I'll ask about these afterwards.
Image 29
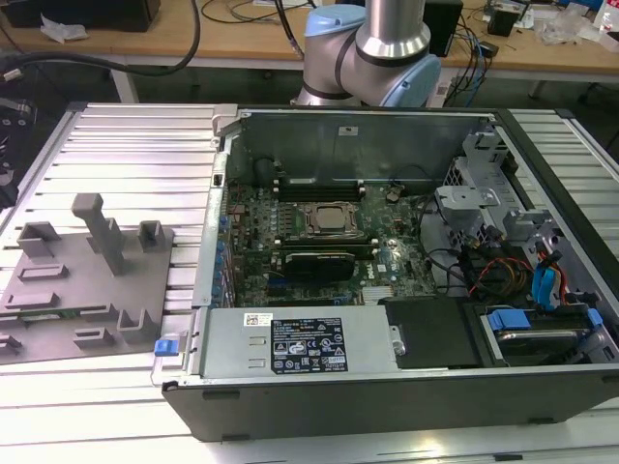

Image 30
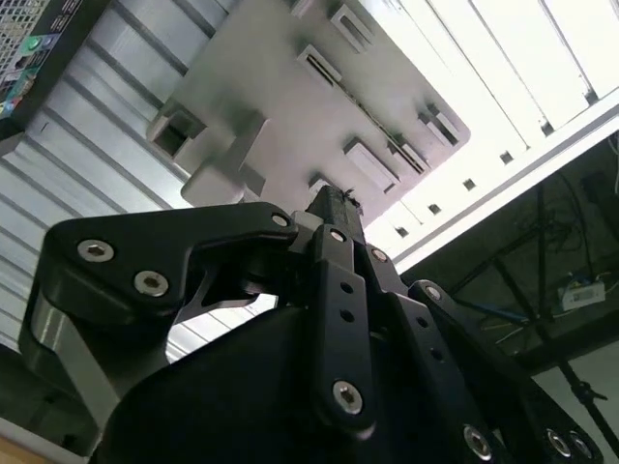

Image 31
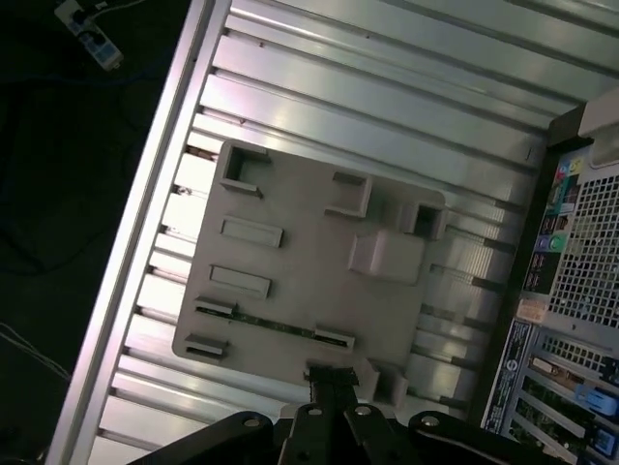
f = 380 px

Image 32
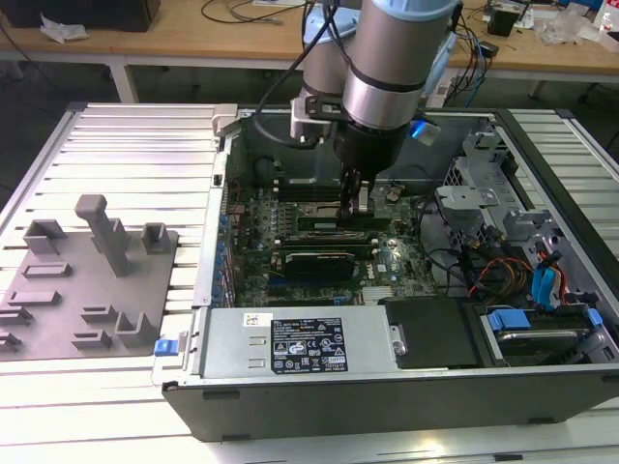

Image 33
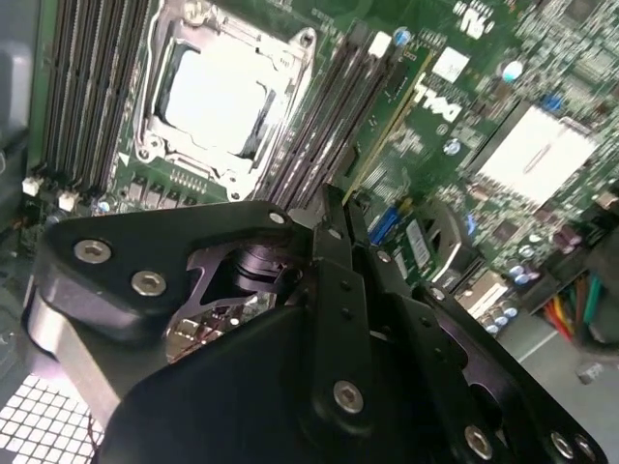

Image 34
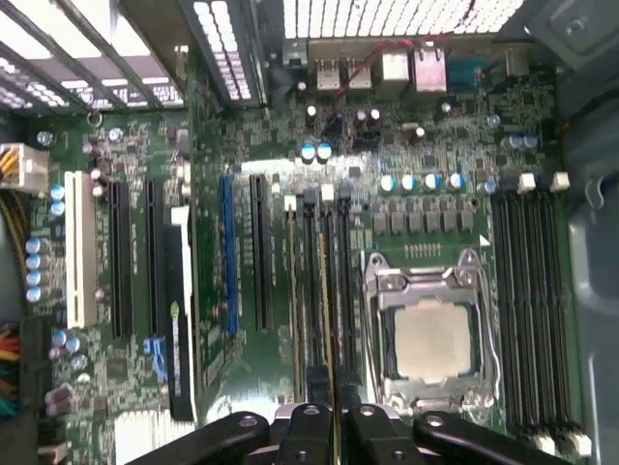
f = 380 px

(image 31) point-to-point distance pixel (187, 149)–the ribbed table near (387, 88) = 20.1 cm
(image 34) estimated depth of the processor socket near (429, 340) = 21.9 cm
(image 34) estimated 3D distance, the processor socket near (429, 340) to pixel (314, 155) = 12.6 cm
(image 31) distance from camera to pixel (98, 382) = 35.4 cm
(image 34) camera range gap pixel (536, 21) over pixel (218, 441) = 8.9 cm
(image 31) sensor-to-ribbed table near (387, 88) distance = 36.8 cm
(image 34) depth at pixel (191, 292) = 15.5 cm
